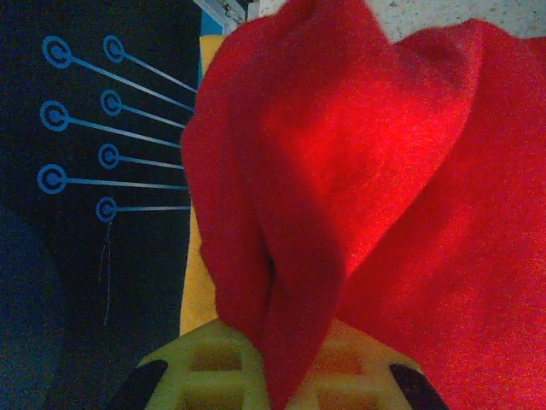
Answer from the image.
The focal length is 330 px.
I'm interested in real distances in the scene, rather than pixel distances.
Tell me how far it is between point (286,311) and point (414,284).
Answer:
About 0.070 m.
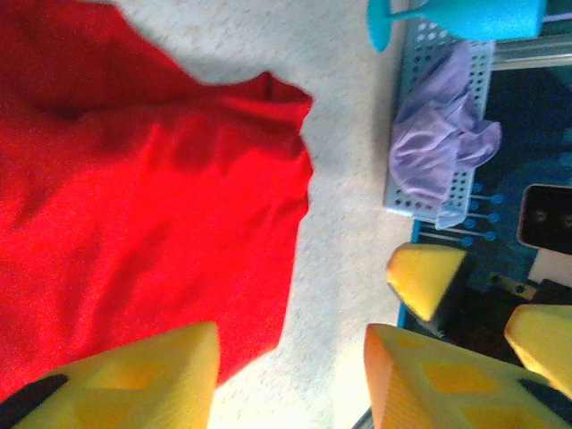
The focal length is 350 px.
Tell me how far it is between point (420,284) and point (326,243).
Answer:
About 0.170 m.
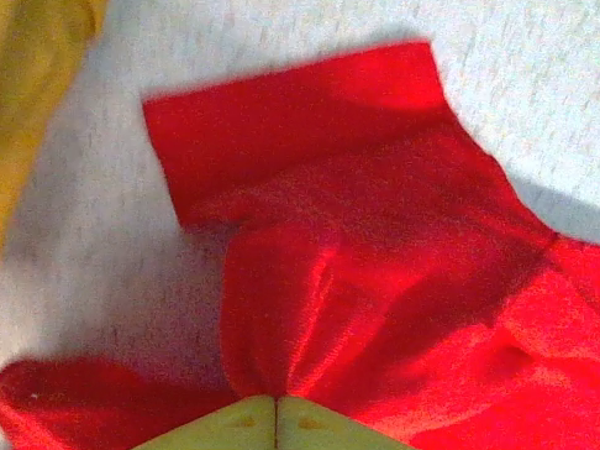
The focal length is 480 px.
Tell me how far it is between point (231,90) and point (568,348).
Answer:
About 0.235 m.
